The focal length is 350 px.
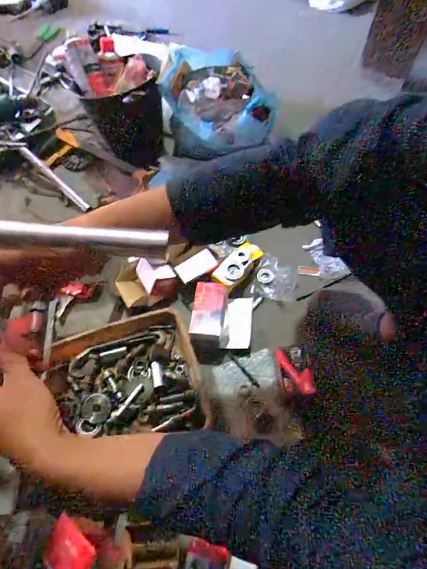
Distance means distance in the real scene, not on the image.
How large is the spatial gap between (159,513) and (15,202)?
3.056ft

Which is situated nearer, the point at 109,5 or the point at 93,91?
the point at 93,91

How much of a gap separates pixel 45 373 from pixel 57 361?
0.032m

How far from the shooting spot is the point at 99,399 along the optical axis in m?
0.704

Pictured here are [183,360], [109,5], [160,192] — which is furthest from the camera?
[109,5]

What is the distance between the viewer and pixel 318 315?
72.7cm

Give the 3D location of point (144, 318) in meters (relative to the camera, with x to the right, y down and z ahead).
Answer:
(-0.154, 0.076, 0.770)

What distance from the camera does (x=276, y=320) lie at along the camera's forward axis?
82.1 centimetres

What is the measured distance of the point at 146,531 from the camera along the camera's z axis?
0.583m

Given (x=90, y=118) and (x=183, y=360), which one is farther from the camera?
(x=90, y=118)

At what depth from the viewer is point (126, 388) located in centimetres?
71.6

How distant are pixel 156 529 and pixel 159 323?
1.236 feet

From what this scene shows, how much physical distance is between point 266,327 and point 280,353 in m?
0.150

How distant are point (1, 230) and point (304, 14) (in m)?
2.546

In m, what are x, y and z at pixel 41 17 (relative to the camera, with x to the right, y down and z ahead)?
(-0.756, -1.172, 1.526)

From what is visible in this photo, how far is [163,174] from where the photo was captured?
3.096 feet

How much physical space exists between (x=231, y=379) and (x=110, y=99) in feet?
2.415

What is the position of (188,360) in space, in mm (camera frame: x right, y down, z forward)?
(-53, 162, 744)

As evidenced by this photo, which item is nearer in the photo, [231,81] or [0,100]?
[231,81]

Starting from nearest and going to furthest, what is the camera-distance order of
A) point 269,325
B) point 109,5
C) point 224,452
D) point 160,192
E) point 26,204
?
point 224,452 < point 269,325 < point 160,192 < point 26,204 < point 109,5

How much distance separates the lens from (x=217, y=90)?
0.804m

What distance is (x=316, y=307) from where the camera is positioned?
0.738m

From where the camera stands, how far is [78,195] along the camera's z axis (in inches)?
39.69
